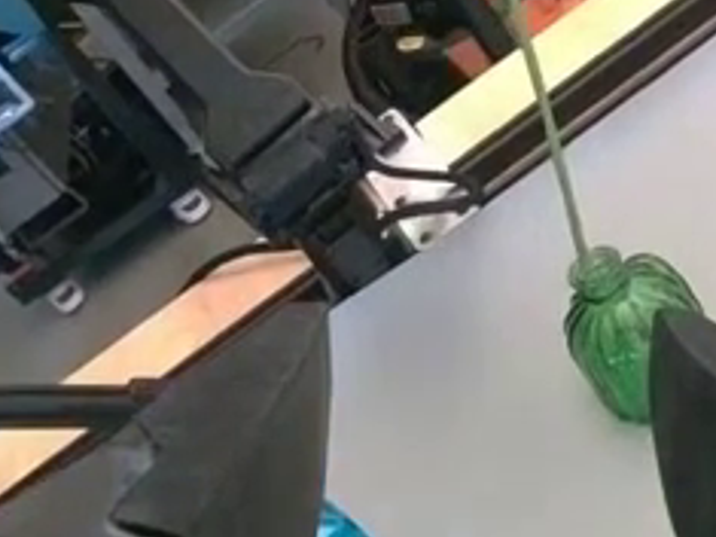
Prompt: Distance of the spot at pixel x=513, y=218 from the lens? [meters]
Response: ~0.629 metres.

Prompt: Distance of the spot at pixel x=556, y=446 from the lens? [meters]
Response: ~0.496 metres.

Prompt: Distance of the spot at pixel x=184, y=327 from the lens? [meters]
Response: ~0.757 metres.

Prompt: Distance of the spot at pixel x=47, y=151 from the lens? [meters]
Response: ~2.684 metres.

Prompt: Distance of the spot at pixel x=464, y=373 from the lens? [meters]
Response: ~0.563 metres.

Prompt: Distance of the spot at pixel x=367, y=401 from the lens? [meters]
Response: ~0.592 metres.

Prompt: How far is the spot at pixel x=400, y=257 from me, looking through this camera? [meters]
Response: ~0.647 metres.

